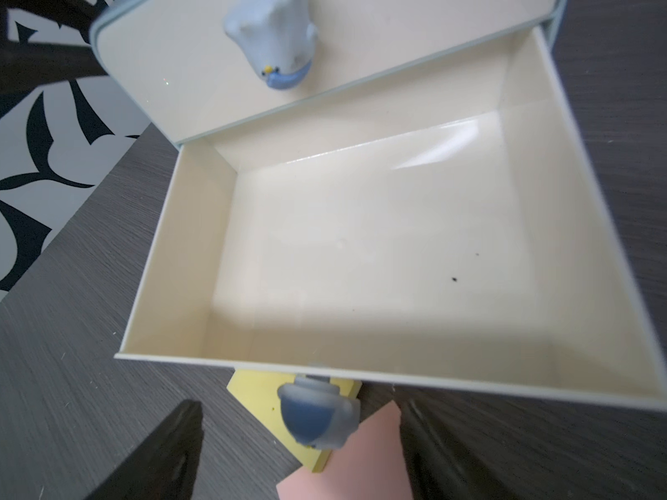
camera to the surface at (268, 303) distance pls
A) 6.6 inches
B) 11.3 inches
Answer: A
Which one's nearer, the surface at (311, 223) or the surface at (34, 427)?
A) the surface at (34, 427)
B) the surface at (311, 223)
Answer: B
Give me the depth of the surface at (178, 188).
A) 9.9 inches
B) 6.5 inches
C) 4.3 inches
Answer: B
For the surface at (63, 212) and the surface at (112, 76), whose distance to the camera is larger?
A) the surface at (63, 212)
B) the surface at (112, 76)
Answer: A
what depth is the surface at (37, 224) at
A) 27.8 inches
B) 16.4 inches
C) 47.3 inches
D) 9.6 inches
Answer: B
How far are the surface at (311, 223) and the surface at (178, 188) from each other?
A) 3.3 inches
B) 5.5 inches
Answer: A
